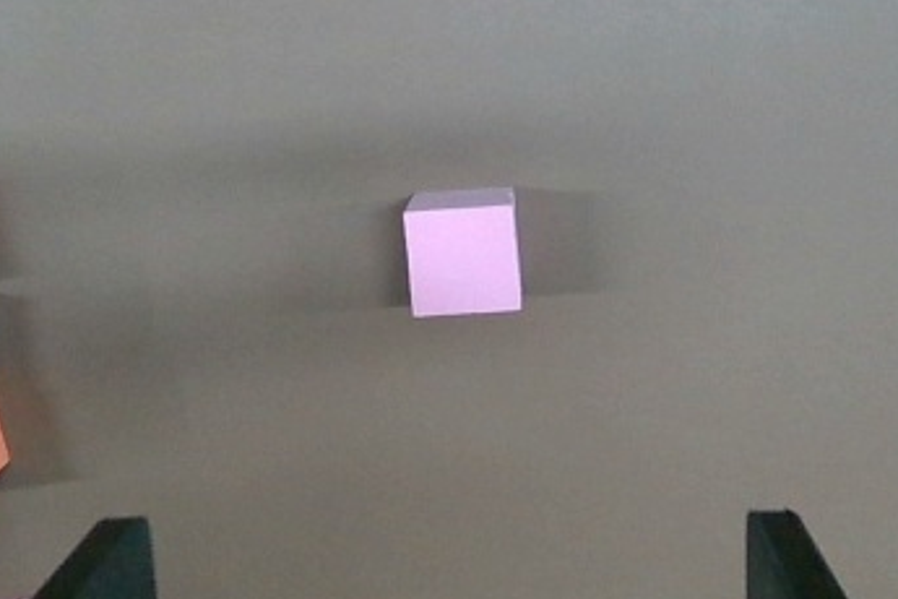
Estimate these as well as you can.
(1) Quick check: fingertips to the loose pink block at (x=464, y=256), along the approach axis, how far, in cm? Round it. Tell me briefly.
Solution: Roughly 38 cm.
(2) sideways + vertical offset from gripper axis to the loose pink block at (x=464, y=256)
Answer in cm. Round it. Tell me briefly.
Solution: You'd move 1 cm left and 4 cm down.
